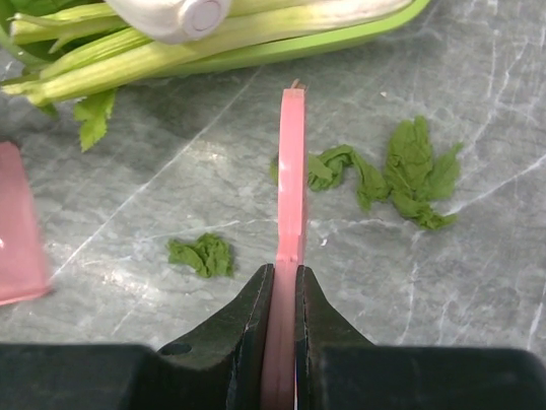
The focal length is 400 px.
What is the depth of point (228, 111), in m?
0.38
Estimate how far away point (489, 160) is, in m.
0.39
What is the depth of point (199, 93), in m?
0.38
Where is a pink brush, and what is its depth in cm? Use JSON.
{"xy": [288, 150], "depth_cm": 15.4}
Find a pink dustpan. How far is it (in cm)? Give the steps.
Location: (6, 262)
Opposite edges: (8, 143), (8, 302)
Size in pixels = 302 − 143 = 159 px
Real size ≈ 14.8 cm
Depth = focal length × real size / size in pixels = 400 × 14.8 / 159 = 37.2 cm
